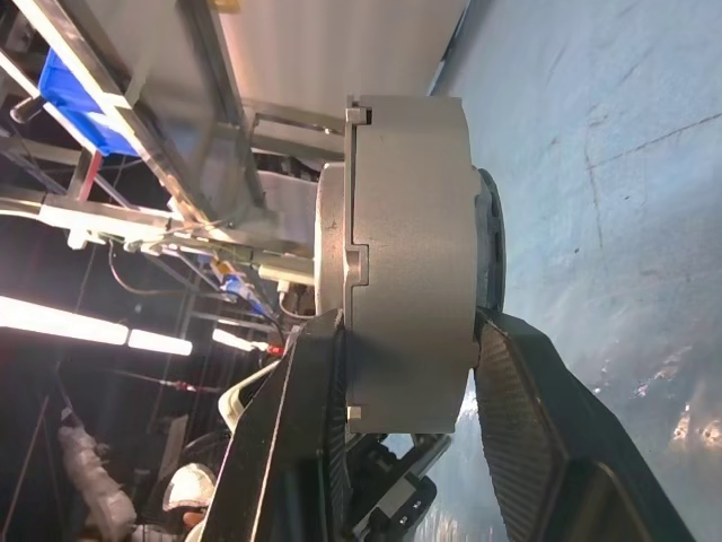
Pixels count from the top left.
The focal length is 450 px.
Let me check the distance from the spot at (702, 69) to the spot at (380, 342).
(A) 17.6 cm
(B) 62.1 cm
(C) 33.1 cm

A

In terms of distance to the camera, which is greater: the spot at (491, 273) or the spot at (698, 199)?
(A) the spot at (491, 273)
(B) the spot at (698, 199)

B

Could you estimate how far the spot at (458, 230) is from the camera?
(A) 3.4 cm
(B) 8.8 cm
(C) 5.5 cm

B

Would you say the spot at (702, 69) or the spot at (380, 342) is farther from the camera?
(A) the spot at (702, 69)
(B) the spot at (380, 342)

A

